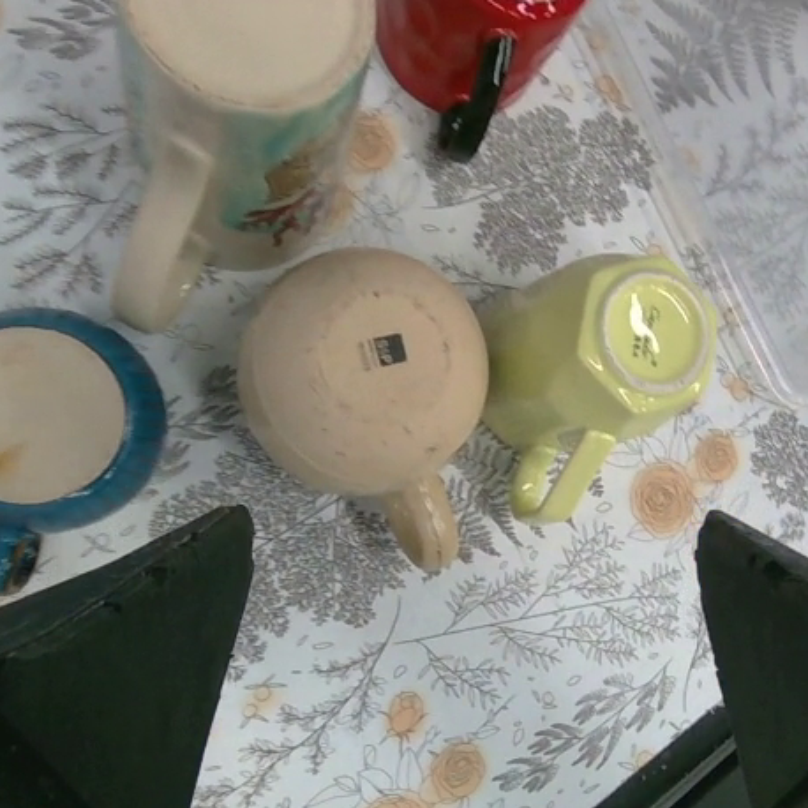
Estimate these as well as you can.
Horizontal move in the image needed to bring the yellow-green mug seen at x=602, y=344 to the blue mug seen at x=32, y=415: left.
As seen in the photo, from the beige mug seen at x=362, y=369 the gripper is off to the right.
Since the tall patterned mug seen at x=242, y=106 won't move, the blue mug seen at x=32, y=415 must go to the right in the image to meet it.
Vertical direction in the photo, the yellow-green mug seen at x=602, y=344 to the tall patterned mug seen at x=242, y=106: up.
